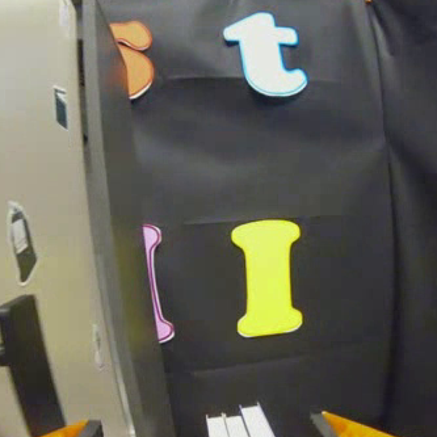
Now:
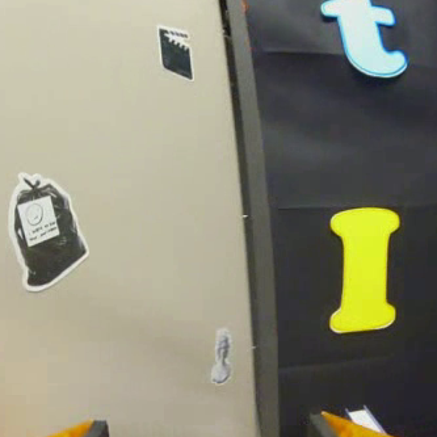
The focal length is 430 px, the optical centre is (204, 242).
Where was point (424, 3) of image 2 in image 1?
[332, 19]
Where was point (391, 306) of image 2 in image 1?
[298, 311]
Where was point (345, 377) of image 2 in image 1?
[256, 378]
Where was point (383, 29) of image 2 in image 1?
[285, 49]
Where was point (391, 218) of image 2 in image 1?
[292, 228]
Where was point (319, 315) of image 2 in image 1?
[227, 321]
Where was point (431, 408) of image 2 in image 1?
[353, 407]
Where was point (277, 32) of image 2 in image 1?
[180, 60]
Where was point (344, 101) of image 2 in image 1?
[247, 121]
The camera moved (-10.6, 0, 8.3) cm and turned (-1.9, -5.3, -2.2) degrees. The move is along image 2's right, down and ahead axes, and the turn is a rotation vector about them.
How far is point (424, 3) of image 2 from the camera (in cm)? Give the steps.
Same point in image 1: (332, 19)
Lens distortion: too large to triangulate
Estimated depth: about 80.3 cm
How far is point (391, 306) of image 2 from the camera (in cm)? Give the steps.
Same point in image 1: (298, 311)
Lens distortion: too large to triangulate
Estimated depth: about 84.9 cm
